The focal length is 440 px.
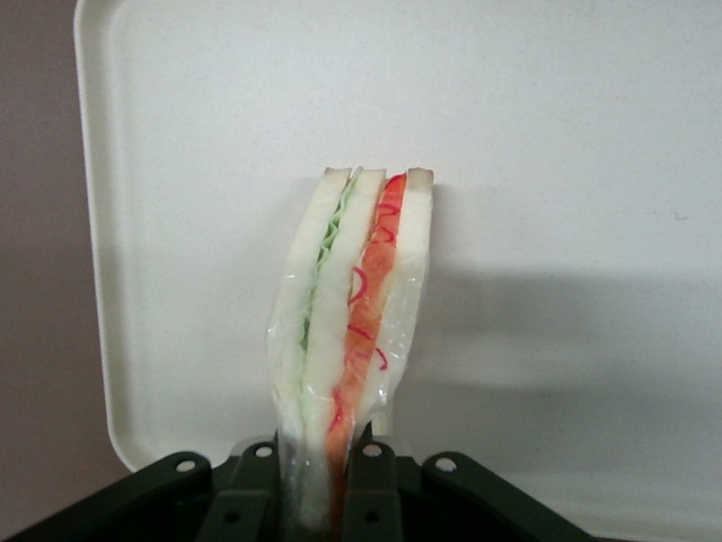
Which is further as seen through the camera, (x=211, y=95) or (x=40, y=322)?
(x=40, y=322)

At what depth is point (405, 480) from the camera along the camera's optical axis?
110 mm

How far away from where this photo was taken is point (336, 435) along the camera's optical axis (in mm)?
118

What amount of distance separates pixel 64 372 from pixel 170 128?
153 millimetres

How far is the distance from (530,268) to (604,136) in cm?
6.6

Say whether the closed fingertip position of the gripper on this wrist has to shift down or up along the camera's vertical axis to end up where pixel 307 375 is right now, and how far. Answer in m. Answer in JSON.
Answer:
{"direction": "up", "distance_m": 0.024}

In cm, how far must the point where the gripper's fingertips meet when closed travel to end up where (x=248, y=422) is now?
9.5

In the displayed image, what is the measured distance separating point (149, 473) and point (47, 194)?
0.19 meters

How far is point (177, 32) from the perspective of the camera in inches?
8.13

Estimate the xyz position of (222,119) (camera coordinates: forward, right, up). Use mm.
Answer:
(211, -68, 76)

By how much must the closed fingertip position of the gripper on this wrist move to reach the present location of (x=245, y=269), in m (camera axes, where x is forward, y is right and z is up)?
(0.060, -0.048, 0.056)

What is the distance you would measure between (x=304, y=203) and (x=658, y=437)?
0.21 m

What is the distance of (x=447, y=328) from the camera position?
0.22 m

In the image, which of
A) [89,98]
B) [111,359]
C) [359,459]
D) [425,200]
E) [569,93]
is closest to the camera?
[359,459]

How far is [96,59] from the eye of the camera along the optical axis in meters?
0.21

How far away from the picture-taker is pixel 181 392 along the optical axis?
0.24 metres

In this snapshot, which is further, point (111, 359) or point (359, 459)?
point (111, 359)

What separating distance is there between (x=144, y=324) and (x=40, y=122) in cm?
11.7

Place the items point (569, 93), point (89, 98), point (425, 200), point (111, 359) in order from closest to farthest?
1. point (425, 200)
2. point (569, 93)
3. point (89, 98)
4. point (111, 359)

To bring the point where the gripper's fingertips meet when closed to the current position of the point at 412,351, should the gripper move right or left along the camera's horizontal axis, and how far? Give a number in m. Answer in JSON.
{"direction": "right", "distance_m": 0.036}

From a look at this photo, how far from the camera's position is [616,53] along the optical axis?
18.6 cm

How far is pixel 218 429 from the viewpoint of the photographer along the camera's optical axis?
24.1 cm

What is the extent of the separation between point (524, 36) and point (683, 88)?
0.07 meters

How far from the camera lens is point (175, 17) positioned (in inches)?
8.09

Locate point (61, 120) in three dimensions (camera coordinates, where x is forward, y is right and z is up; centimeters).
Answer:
(22.3, -15.5, 8.0)

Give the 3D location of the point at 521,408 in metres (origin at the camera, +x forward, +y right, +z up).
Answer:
(0.218, 0.079, -0.066)
